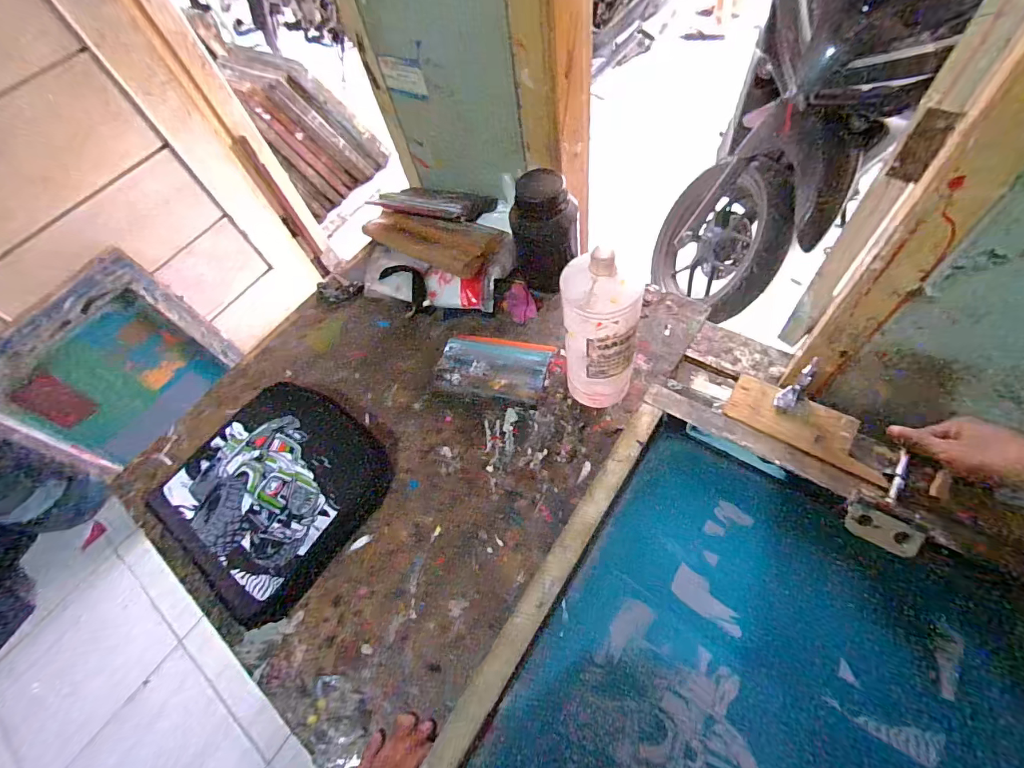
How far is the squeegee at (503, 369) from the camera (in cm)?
62.4
